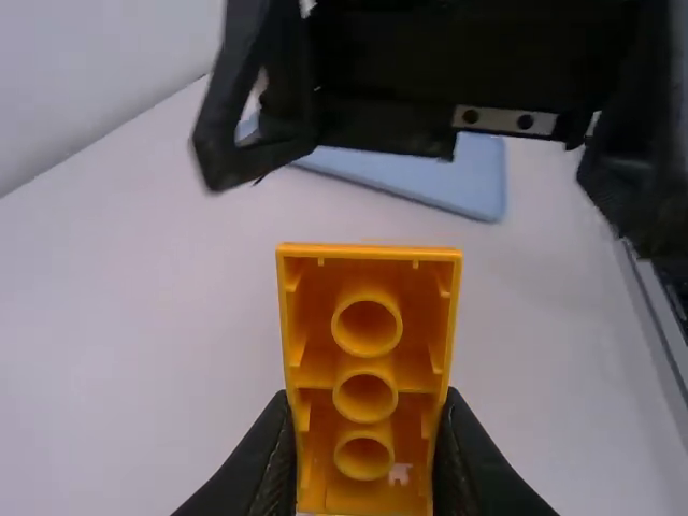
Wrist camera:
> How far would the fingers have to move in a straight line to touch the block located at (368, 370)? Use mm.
20 mm.
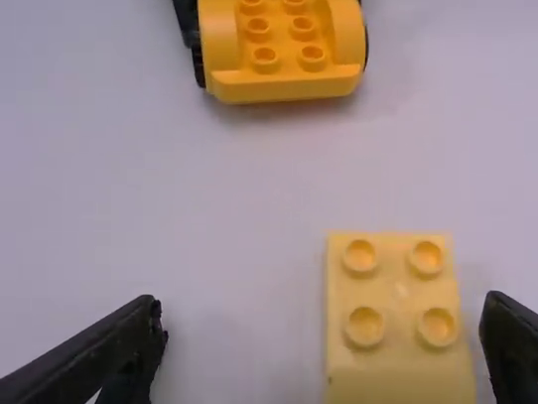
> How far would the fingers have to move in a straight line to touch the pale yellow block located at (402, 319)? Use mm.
19 mm.
